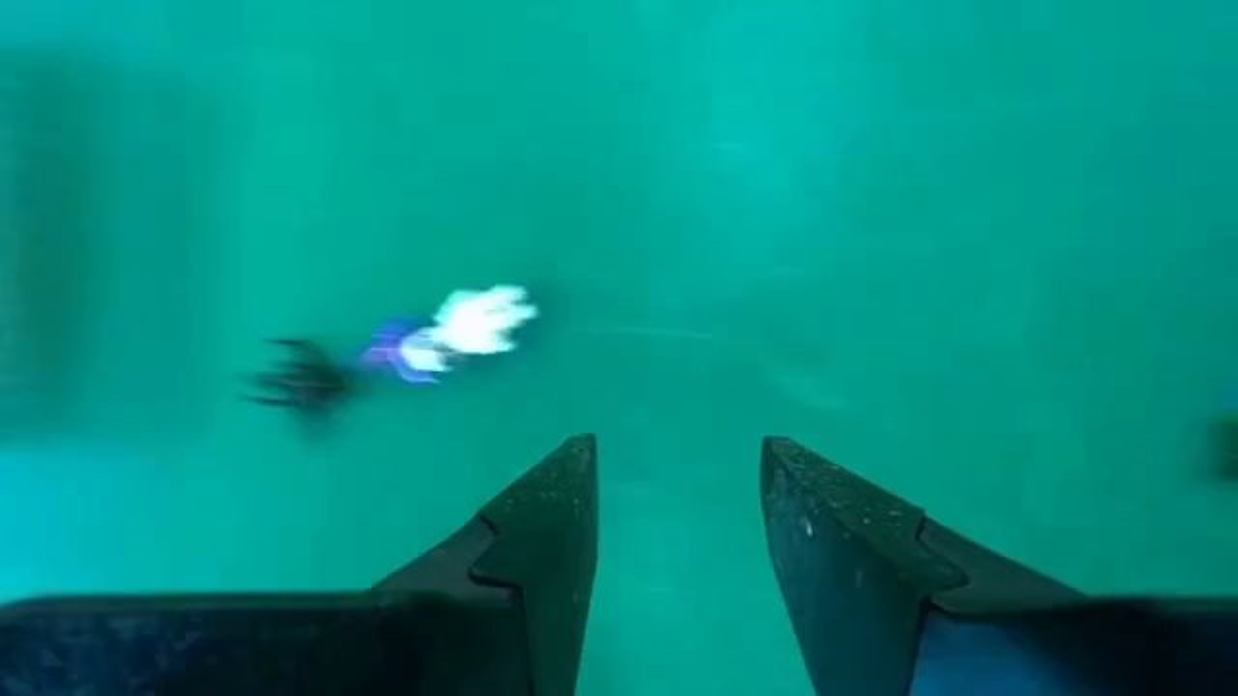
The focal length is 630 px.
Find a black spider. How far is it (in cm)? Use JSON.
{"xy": [306, 385], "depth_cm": 18.9}
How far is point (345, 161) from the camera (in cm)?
17.9
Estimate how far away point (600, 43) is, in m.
0.176
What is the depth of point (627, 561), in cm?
20.5
